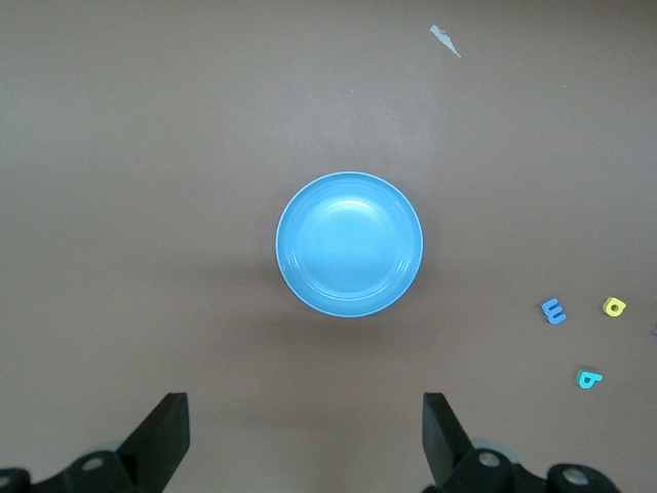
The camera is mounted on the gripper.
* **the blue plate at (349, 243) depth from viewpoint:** 552 millimeters
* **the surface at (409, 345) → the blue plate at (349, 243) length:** 175 millimeters
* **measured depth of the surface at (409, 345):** 581 millimeters
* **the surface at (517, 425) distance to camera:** 600 millimeters
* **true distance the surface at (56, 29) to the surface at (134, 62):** 106 millimeters
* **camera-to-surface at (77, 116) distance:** 534 millimeters
